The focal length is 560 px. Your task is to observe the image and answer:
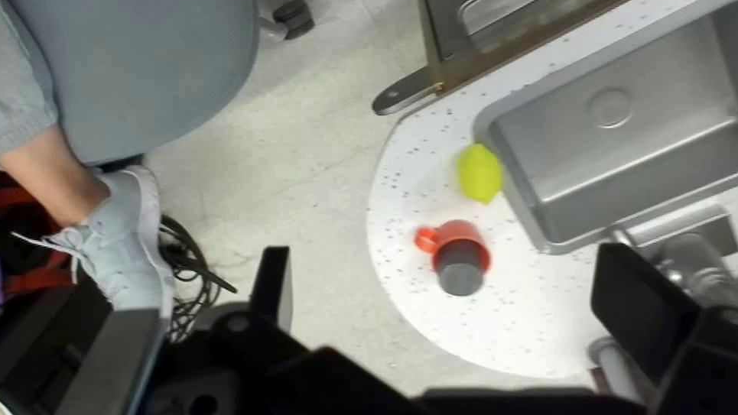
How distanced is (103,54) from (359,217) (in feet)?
2.41

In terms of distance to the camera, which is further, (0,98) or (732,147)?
(0,98)

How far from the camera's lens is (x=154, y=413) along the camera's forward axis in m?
0.10

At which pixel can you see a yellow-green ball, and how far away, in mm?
(479, 173), 508 mm

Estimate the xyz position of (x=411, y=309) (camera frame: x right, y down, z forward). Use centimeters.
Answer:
(4.8, 11.5, 64.0)

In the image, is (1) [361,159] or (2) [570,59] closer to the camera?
(2) [570,59]

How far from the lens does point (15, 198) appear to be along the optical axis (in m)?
0.79

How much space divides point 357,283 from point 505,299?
766mm

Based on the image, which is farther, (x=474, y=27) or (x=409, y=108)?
(x=474, y=27)

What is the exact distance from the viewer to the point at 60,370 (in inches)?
36.59

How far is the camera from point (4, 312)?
87.5cm

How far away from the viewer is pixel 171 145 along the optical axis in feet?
3.95

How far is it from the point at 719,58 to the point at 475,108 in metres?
0.23

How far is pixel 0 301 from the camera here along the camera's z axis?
78.5cm

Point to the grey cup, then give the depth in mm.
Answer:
(460, 280), 528 mm

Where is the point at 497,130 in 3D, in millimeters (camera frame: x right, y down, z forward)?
(128, -77, 564)

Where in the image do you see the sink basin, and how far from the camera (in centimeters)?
[632,111], 57.4 centimeters

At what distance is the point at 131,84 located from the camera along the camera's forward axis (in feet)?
2.07

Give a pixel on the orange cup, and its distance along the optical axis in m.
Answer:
(453, 231), 0.570 m

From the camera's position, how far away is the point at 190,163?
1225 millimetres

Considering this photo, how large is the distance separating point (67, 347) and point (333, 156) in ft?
2.01
